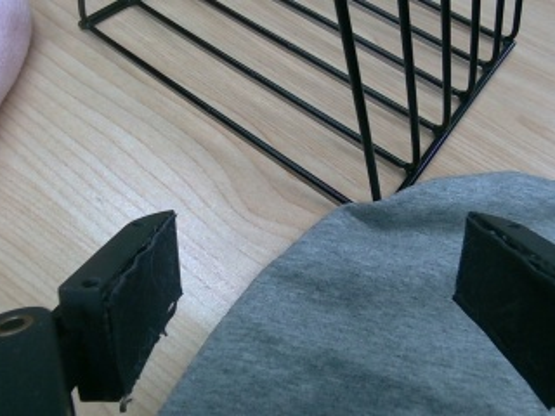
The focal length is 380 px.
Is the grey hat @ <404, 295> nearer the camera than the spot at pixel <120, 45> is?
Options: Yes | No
Yes
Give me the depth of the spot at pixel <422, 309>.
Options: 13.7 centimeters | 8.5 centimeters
13.7 centimeters
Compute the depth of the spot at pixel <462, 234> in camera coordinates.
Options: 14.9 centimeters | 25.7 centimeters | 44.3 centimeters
14.9 centimeters
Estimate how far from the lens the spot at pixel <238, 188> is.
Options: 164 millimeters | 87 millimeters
164 millimeters
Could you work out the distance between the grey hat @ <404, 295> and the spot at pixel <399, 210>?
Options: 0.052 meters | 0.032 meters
0.032 meters
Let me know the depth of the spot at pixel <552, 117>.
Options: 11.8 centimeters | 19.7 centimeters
19.7 centimeters
